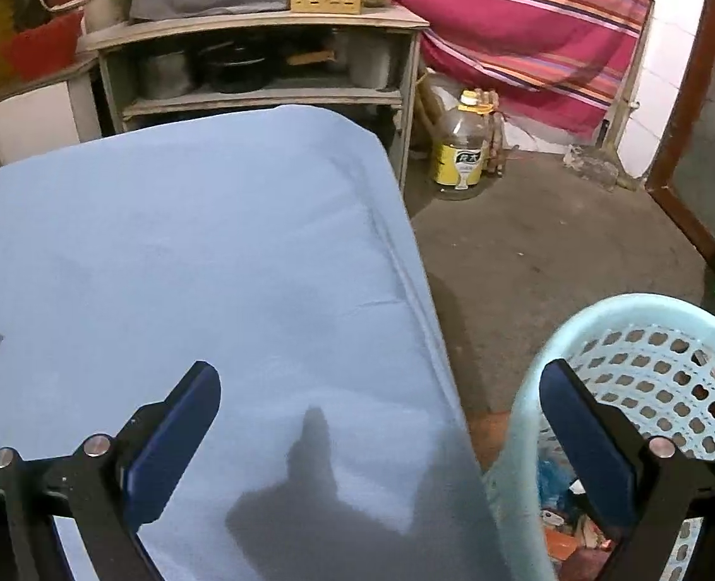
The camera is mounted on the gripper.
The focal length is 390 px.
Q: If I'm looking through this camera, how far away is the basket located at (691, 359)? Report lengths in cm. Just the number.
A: 20.9
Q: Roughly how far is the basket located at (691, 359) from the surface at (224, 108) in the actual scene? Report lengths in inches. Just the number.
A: 40.9
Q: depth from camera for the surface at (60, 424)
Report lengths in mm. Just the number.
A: 153
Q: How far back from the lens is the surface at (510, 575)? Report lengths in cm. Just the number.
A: 12.1
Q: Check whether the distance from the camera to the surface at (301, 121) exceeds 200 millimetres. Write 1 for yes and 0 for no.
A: 1
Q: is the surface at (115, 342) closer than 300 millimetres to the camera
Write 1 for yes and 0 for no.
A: 1
